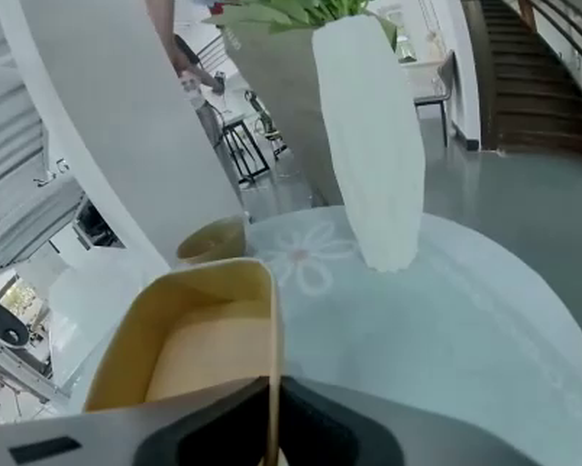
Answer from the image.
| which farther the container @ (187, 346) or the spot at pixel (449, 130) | spot at pixel (449, 130) |
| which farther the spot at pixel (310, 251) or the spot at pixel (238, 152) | spot at pixel (238, 152) |
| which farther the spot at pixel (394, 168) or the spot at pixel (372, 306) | spot at pixel (372, 306) |
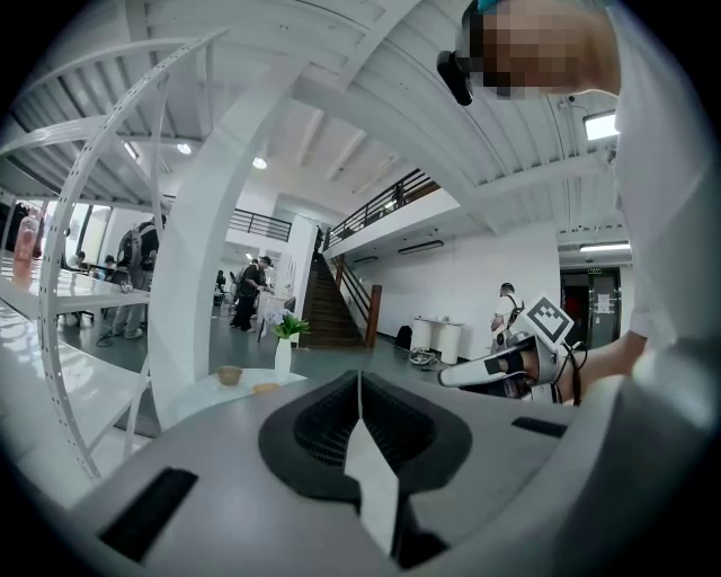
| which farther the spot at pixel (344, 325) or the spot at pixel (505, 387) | spot at pixel (344, 325) |
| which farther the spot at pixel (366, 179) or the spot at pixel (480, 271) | spot at pixel (366, 179) |
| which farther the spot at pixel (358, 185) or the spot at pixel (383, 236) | spot at pixel (358, 185) |
